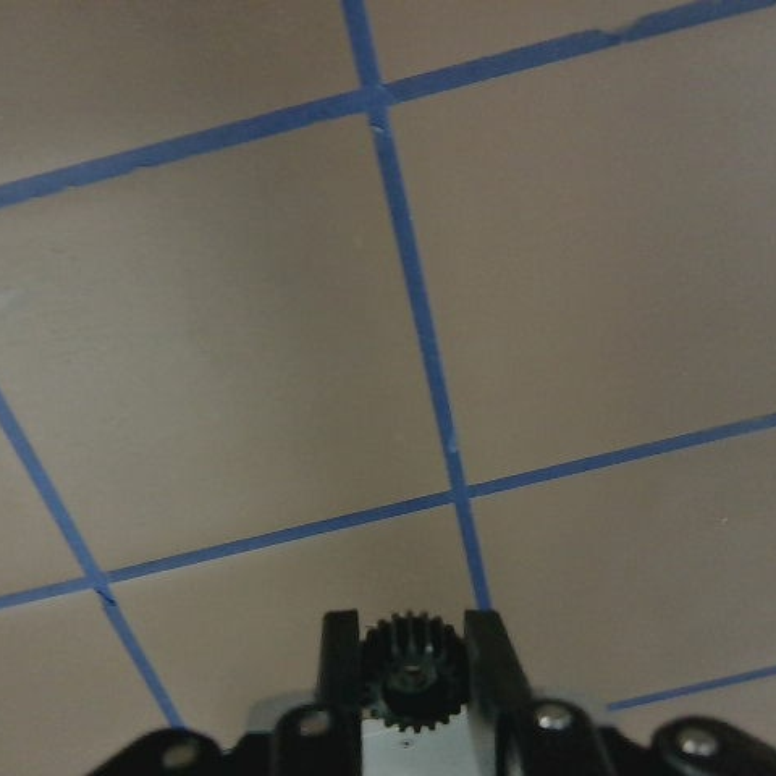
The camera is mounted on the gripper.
depth reading for the gear (millimetres) ... 145
the gear aperture needed (millimetres) ... 18
